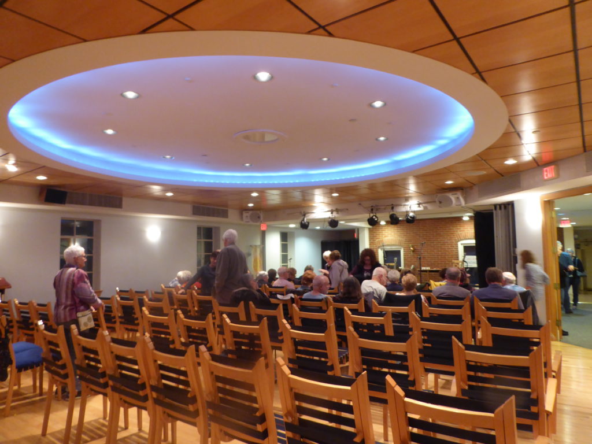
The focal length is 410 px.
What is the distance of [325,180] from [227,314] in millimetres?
4642

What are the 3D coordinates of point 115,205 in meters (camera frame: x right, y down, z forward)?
(-4.21, -0.38, 9.55)

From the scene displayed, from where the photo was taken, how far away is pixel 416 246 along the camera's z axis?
14.9 metres

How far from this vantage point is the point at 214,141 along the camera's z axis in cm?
614

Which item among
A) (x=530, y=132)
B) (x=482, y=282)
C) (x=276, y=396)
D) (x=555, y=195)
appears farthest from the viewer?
(x=482, y=282)

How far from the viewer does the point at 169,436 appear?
10.6 ft

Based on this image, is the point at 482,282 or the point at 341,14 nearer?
the point at 341,14

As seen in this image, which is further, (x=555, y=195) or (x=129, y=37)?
(x=555, y=195)

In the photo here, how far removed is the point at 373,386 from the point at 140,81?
346 cm

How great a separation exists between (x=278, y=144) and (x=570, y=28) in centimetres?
432

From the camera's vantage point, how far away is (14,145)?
512cm

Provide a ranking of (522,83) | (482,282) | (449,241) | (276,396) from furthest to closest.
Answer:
(449,241)
(482,282)
(276,396)
(522,83)

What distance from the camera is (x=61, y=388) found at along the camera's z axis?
428cm

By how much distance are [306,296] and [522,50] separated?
11.5 ft

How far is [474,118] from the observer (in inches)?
170

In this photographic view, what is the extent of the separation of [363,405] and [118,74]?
3632mm

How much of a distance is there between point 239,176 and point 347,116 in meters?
4.25

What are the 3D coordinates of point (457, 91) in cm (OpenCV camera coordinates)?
(144, -116, 365)

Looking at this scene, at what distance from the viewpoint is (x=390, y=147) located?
6.79 m

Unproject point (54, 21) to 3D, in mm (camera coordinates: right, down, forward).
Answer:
(-1453, -1210, 2461)

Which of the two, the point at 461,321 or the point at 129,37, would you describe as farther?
the point at 461,321

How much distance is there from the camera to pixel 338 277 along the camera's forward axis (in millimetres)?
8125

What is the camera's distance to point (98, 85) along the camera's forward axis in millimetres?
4090
